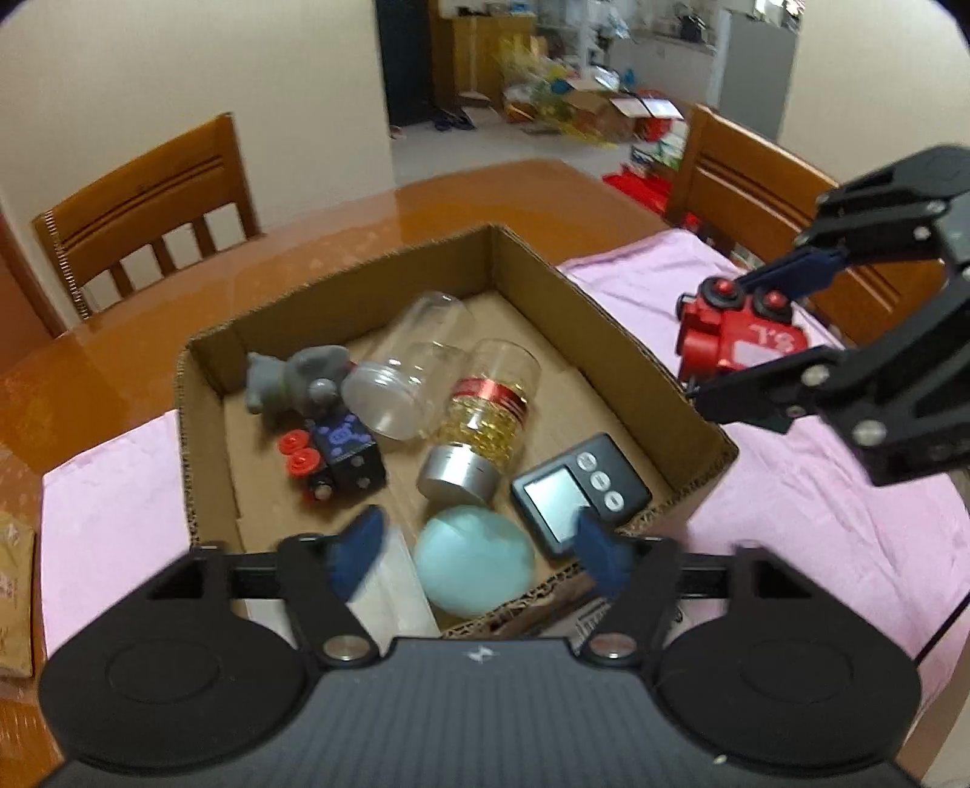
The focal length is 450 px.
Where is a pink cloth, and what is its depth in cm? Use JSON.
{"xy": [793, 502], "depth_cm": 24.9}
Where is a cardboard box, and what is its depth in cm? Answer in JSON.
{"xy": [601, 381], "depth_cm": 28.1}
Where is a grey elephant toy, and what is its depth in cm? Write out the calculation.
Position in the image: (304, 384)
Endpoints: (296, 352), (300, 414)
Apparent span = sqrt((300 - 296)**2 + (414 - 352)**2) = 62 px
Real span ~ 3.7 cm
Depth = focal length * real span / apparent span = 450 * 3.7 / 62 = 26.9 cm
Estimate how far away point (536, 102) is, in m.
2.885
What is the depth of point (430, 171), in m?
2.324
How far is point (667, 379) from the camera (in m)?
0.220
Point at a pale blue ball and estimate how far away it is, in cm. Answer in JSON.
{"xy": [473, 556], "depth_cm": 20.1}
